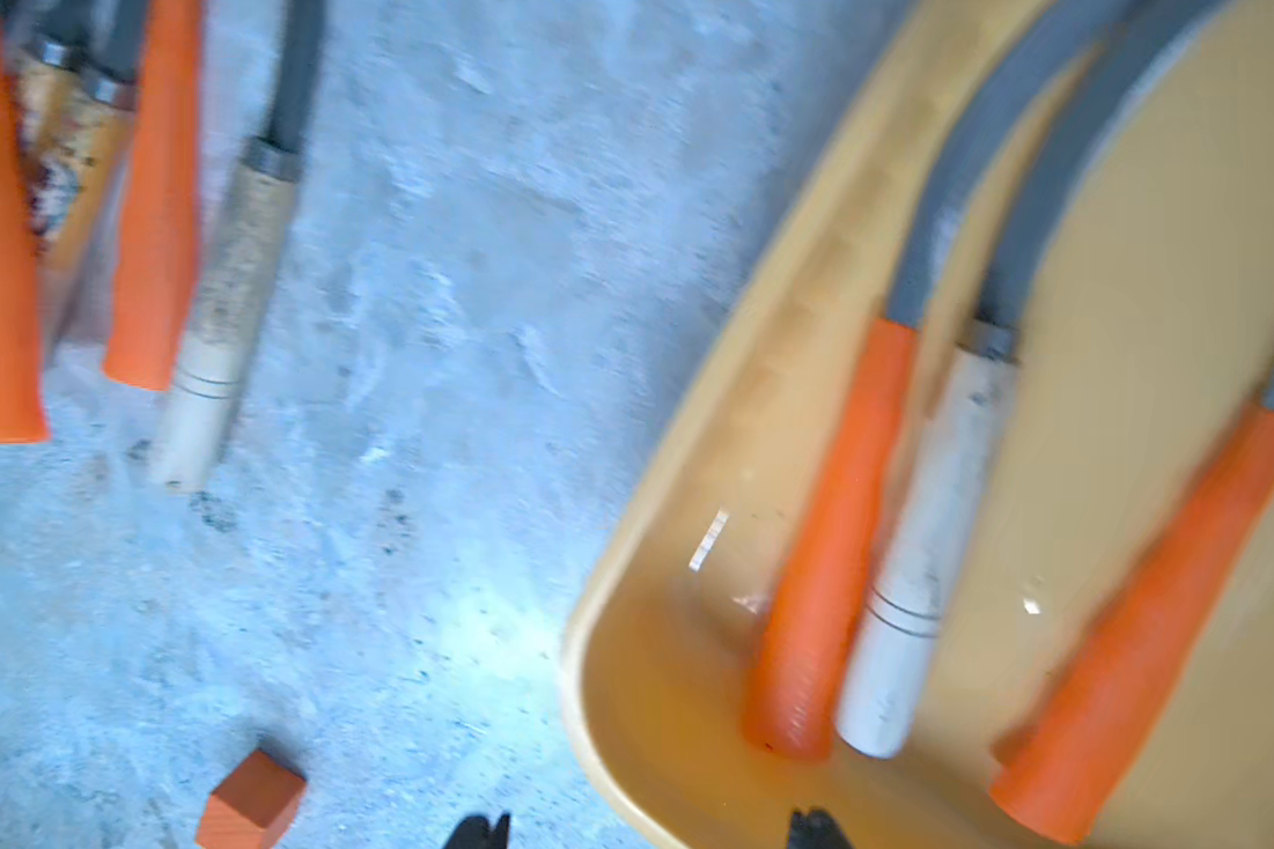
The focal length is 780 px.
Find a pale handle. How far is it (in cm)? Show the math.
Position in the image: (928, 553)
Edge pixels: (860, 752), (997, 327)
Size in pixels = √((997 − 860)² + (752 − 327)²) = 447 px
Real size ≈ 13.4 cm
Depth = focal length × real size ÷ size in pixels = 780 × 13.4 ÷ 447 = 23.4 cm
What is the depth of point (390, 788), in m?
0.35
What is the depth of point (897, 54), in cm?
17.2
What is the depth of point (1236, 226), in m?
0.22
